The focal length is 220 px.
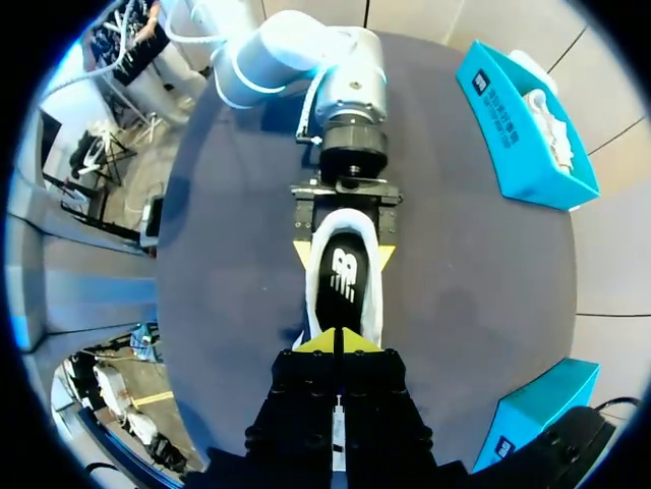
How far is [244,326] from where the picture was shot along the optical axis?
0.27 meters

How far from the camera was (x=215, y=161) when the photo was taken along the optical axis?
1.007 ft

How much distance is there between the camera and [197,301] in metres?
0.28

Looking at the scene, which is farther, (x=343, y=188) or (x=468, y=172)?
(x=468, y=172)

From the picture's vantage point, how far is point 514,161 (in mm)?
264

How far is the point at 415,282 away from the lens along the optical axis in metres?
0.29

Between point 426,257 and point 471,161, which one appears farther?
point 471,161

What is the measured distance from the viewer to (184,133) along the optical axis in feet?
1.03

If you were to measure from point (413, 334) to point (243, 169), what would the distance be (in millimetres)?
366

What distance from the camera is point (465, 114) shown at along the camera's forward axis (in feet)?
1.12

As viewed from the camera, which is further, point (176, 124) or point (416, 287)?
point (176, 124)

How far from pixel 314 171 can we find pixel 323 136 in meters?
0.12

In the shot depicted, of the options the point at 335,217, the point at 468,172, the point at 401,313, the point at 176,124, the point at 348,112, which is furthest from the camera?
the point at 176,124

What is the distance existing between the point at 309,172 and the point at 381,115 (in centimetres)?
13.7

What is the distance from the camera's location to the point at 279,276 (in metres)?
0.29

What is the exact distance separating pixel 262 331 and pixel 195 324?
12.1 centimetres

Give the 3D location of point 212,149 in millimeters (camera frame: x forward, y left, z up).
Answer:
(310, 235, 186)

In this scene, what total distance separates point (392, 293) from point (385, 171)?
0.18 metres

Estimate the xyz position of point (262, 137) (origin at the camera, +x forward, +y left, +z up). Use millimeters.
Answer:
(315, 133, 195)

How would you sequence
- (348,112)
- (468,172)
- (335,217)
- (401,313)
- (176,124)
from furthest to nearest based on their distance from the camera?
(176,124)
(468,172)
(401,313)
(348,112)
(335,217)

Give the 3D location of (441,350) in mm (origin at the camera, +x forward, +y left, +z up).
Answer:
(278, -157, -154)

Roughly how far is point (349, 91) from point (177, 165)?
0.34 m

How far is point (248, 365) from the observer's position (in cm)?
26.6
